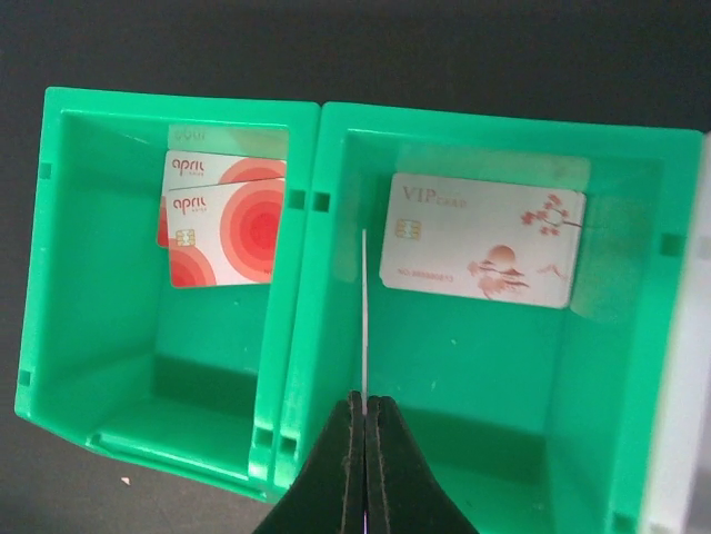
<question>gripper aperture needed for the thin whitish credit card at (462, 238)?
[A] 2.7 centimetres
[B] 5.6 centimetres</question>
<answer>B</answer>
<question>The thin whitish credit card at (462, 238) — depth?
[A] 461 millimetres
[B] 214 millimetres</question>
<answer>B</answer>
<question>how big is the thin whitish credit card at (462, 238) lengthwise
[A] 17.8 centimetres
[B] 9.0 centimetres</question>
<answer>B</answer>
